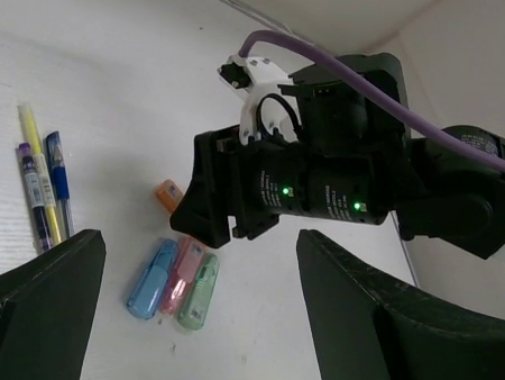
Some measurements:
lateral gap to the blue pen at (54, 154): 13 cm to the left
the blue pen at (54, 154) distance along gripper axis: 18 cm
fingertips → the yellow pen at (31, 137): 28 cm
